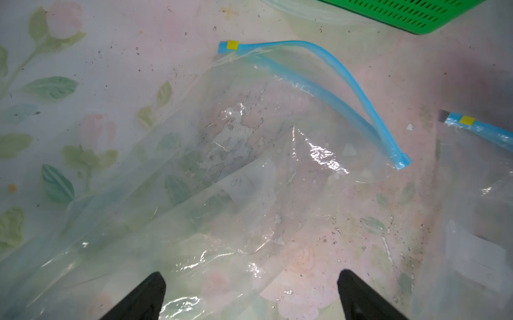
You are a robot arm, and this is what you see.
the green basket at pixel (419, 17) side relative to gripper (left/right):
right
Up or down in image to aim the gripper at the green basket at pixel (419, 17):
up
